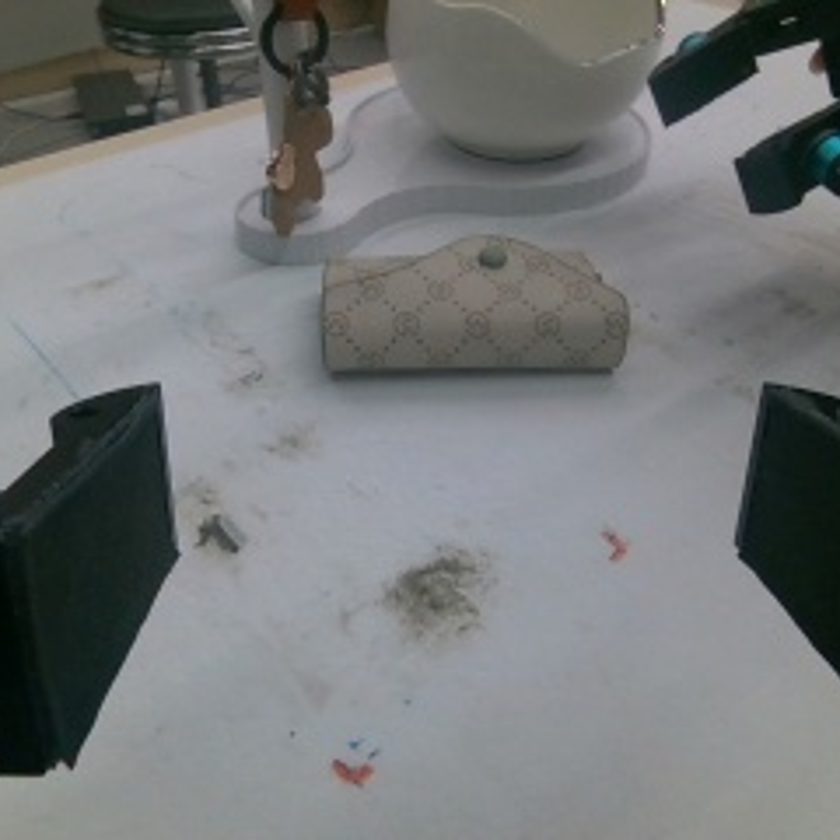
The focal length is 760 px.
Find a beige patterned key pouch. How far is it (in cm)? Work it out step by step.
Position in the image: (495, 306)
Endpoints: (323, 305), (624, 301)
Apparent span = √((624 − 323)² + (305 − 301)²) = 301 px
True span ≈ 10.5 cm
Distance from the camera = focal length × true span / apparent span = 760 × 10.5 / 301 = 26.5 cm
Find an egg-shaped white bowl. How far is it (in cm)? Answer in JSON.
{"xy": [519, 71], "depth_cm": 33.7}
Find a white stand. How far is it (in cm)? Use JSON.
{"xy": [400, 176], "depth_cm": 37.6}
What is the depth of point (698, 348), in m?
0.294
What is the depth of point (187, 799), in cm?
16.7
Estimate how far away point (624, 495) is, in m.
0.236
